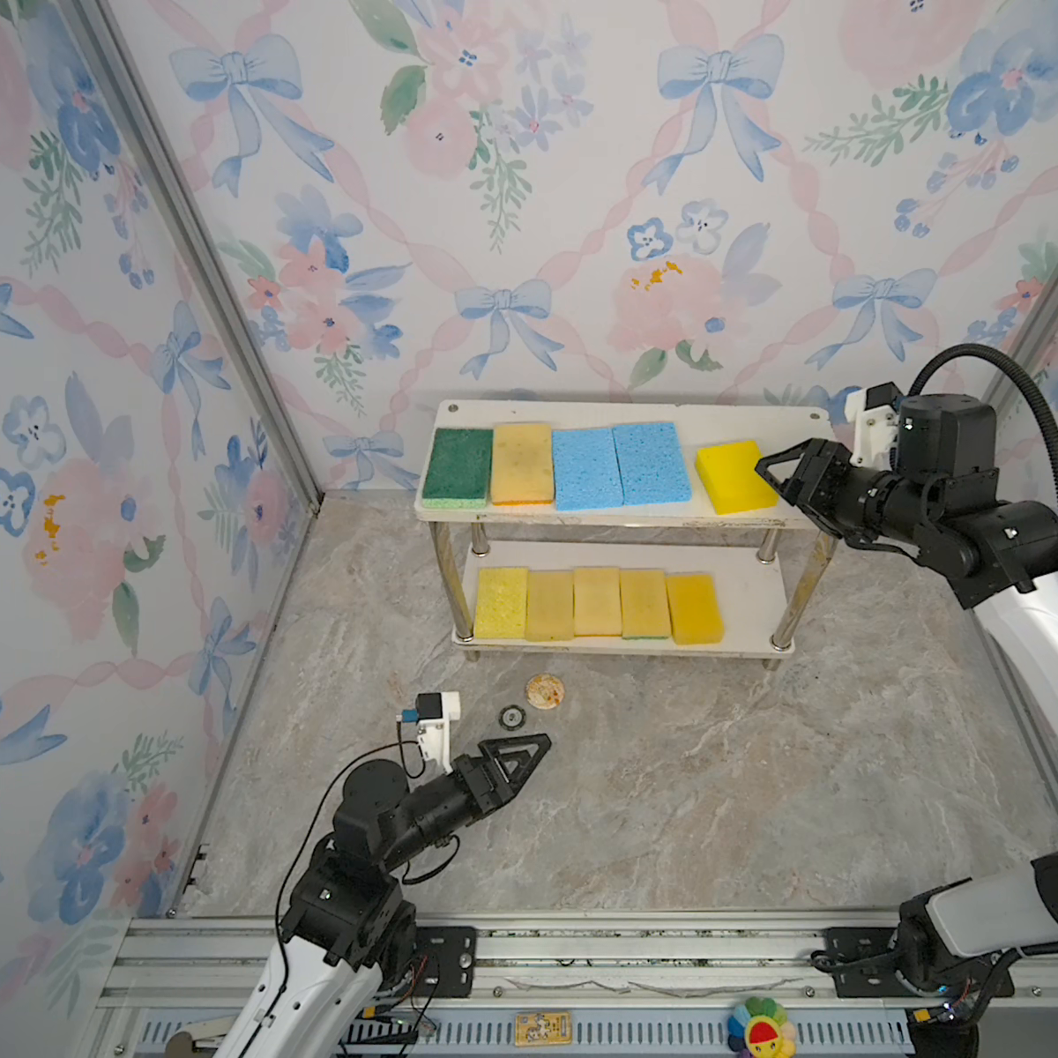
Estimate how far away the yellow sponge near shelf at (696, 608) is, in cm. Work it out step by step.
Physical size ≈ 11.4 cm
Edges: (696, 571), (696, 645)
Size in pixels = 645 - 571 = 74 px
Focal length ≈ 660 px
Distance = focal length · physical size / size in pixels = 660 · 11.4 / 74 = 101.7 cm
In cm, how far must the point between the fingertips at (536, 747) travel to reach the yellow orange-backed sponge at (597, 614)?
26.1
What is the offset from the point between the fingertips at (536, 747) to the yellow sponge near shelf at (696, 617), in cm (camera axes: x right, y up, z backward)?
21.8, 13.1, -21.1
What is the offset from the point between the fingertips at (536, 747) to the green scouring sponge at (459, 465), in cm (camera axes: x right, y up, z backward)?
-8.7, 32.2, 0.3
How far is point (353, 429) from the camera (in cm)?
115.2
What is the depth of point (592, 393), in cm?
110.2
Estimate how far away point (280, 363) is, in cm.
104.7
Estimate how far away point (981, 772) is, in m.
0.905
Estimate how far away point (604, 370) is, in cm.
107.1
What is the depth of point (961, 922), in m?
0.619
